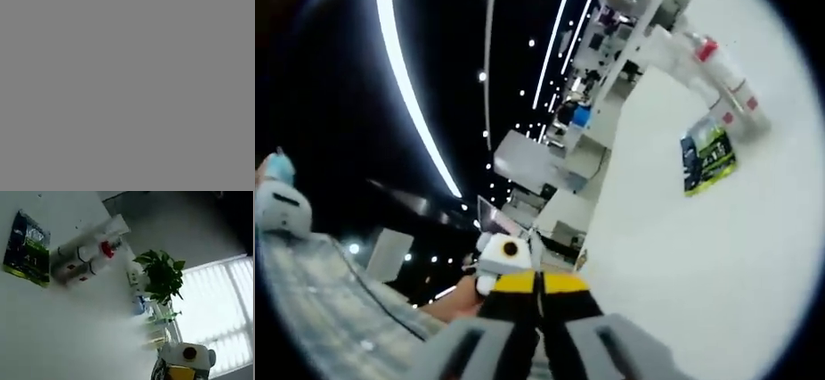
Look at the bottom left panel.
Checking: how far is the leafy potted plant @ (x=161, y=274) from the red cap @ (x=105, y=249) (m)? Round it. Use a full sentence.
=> The segment joining the leafy potted plant @ (x=161, y=274) and the red cap @ (x=105, y=249) has a length of 0.70 m.
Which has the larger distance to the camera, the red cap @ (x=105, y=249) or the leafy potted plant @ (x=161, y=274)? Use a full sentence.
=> Checking the red cap @ (x=105, y=249) against the leafy potted plant @ (x=161, y=274), the farther from the camera turns out to be the leafy potted plant.
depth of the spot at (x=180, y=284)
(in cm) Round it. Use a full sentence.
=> The depth of the spot at (x=180, y=284) is 102 cm.
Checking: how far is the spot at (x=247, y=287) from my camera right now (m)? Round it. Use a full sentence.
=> The spot at (x=247, y=287) lies at roughly 2.07 m from the camera.
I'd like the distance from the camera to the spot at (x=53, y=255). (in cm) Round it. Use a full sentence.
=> The spot at (x=53, y=255) lies at roughly 34 cm from the camera.
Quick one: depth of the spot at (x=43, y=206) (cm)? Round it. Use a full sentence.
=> The spot at (x=43, y=206) sits 37 cm from the camera.
